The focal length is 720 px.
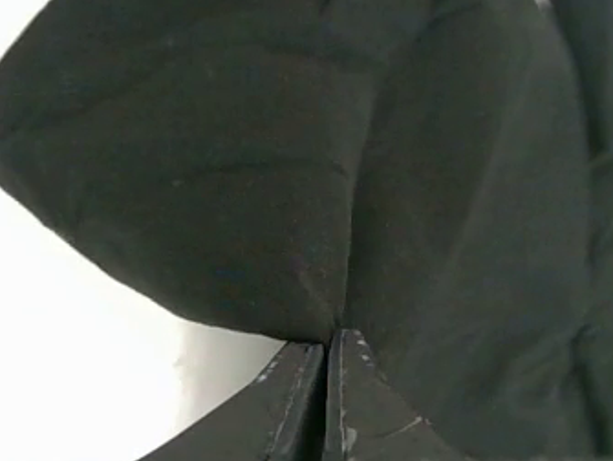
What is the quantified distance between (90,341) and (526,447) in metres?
0.19

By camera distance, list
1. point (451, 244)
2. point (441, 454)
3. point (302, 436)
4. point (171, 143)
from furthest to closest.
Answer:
point (451, 244) → point (171, 143) → point (302, 436) → point (441, 454)

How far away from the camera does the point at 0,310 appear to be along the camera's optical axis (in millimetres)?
259

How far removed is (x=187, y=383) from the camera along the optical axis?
0.920ft

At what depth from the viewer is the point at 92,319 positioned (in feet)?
0.88

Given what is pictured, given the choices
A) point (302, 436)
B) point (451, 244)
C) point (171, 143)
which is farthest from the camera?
point (451, 244)

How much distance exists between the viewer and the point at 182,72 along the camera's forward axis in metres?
0.22

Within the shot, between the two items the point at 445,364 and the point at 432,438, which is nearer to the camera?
the point at 432,438

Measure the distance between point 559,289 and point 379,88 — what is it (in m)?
0.12

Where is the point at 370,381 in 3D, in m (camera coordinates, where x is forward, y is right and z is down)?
(0.108, 0.010, 0.023)

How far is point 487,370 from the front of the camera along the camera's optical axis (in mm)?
290

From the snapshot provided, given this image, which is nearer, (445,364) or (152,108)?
(152,108)

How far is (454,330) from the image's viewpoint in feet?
0.90

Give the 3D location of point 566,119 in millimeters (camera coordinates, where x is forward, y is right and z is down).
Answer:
(301, 112, -48)

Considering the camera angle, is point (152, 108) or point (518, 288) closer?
point (152, 108)

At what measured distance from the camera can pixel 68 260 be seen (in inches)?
10.46

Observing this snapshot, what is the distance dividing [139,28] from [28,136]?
0.05 m

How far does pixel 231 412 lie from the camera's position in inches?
3.80

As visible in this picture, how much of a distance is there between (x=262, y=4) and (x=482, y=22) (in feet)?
0.29

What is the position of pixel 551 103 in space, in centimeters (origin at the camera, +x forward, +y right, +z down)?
(29.4, 10.3, -5.3)

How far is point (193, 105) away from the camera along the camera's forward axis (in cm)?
21.7

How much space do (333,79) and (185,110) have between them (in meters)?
0.05

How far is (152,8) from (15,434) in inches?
6.16
